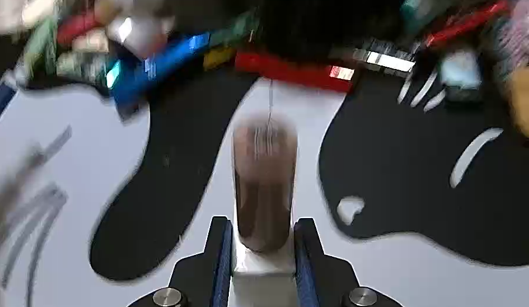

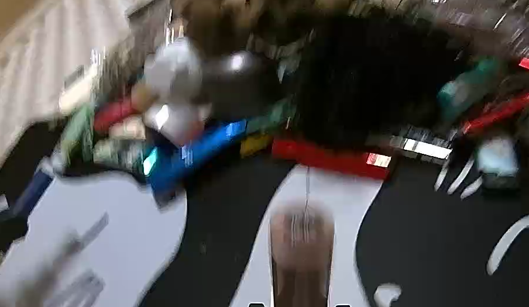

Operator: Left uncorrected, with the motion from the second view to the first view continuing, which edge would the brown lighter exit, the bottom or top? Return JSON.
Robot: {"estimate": "top"}
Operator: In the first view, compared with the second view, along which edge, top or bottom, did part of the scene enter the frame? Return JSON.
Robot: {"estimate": "bottom"}
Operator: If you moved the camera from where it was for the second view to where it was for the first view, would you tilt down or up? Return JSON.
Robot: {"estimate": "down"}
